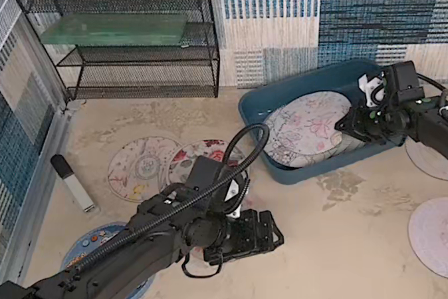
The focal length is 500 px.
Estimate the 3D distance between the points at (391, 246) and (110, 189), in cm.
58.4
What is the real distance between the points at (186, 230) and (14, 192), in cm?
63.1
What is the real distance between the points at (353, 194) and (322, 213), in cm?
8.2
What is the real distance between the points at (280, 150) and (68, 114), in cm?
54.0
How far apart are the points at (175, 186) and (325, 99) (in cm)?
51.9
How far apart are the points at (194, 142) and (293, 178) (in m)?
0.243
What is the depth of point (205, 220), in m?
0.662
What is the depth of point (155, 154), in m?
1.112
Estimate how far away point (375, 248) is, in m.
0.958
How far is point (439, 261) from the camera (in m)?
0.949
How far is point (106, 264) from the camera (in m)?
0.523
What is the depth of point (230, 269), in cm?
94.6
